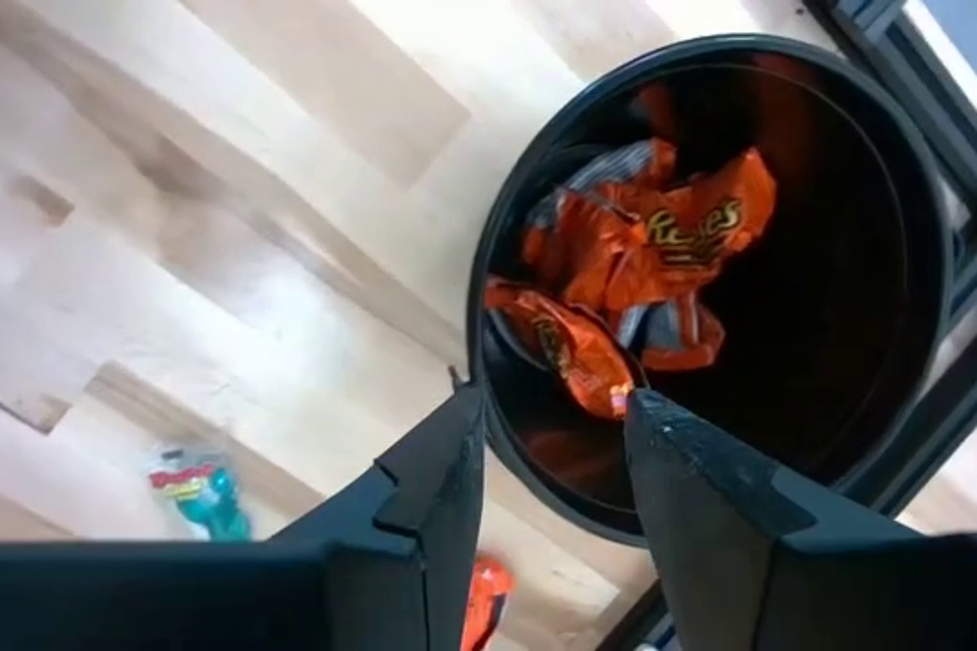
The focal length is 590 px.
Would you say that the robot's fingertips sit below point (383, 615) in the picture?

No

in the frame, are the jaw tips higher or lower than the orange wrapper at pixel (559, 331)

Lower

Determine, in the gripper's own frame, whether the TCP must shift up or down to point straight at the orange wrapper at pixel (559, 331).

Down

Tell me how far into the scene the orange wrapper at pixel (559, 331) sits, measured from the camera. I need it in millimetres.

Approx. 231 mm

